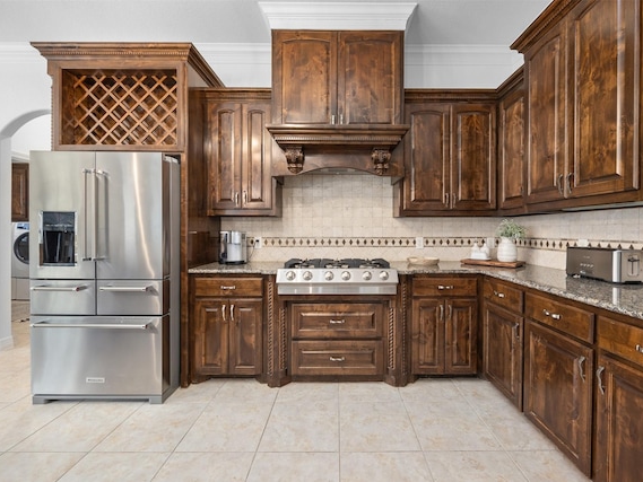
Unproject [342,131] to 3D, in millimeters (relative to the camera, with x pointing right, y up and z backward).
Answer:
(171, 865, -2969)

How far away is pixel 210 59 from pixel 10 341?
11.4 ft

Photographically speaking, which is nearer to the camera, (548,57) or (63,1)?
(548,57)

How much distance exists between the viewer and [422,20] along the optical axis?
10.4 feet

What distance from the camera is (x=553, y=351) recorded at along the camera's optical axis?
1.93m

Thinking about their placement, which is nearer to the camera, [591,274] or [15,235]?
[591,274]

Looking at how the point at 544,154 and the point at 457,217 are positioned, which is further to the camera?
the point at 457,217

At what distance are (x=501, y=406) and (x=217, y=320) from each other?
6.92 ft

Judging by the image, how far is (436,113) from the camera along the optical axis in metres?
3.20

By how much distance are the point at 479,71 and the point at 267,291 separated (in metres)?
2.93

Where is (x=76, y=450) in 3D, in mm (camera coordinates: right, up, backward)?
(-1326, -1138, -2078)

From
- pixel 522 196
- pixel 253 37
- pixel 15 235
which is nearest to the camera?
pixel 522 196

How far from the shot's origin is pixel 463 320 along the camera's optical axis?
290 centimetres

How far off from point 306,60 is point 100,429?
9.60 feet

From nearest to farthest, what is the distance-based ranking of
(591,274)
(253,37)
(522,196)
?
1. (591,274)
2. (522,196)
3. (253,37)

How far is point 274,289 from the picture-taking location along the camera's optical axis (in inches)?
113

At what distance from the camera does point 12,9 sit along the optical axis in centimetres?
317

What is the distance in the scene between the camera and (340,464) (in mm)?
1923

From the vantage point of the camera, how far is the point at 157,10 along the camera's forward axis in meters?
3.11

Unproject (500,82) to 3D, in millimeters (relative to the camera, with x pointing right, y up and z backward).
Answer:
(1743, 1542, -3625)

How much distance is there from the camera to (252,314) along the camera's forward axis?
2.91 metres

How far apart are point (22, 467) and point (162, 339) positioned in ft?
3.07

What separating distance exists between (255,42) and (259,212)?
1.68 metres
